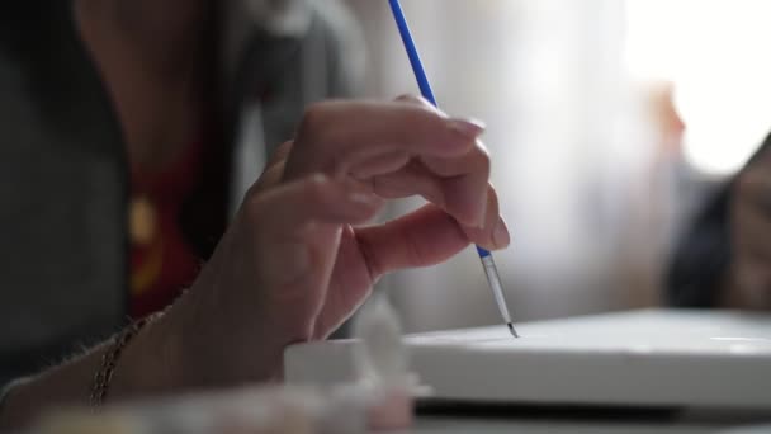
**Looking at this photo, would you say the surface at (662, 361) is nearer to the camera than the beaded bracelet at (113, 359)?**
yes

**Is the surface at (277, 293) more than 40 cm from where the picture was taken?**
yes

**what is distance between the beaded bracelet at (113, 359) and the surface at (662, 361)
Roughly is fine.**
29 cm

**The surface at (188, 349) is how far from the camera? Roughly is fine.**
63 cm

